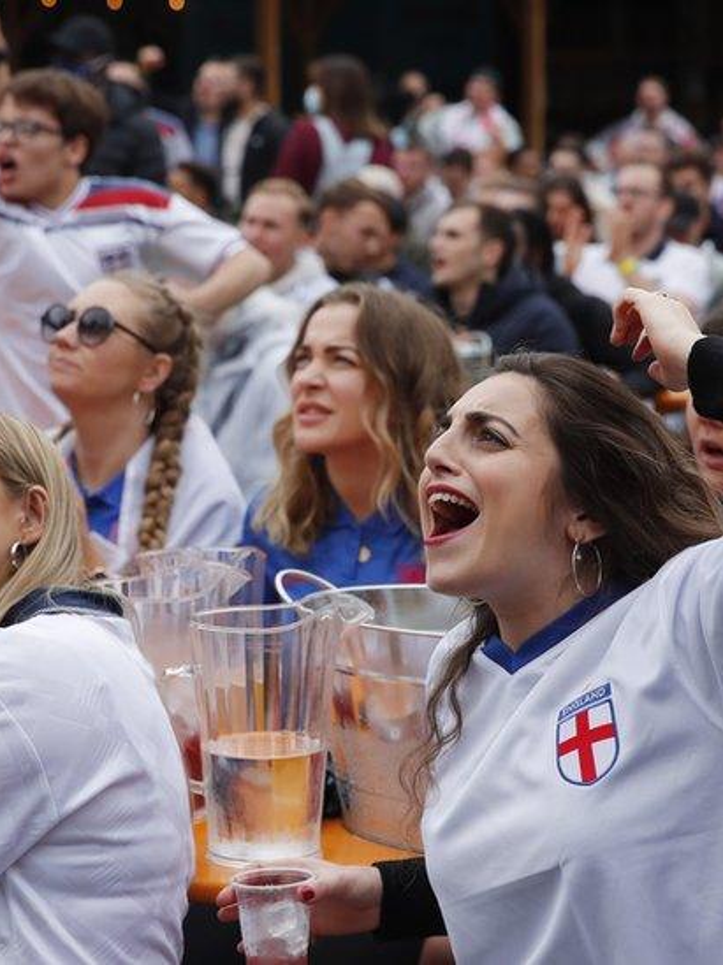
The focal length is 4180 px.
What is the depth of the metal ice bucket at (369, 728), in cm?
534.8
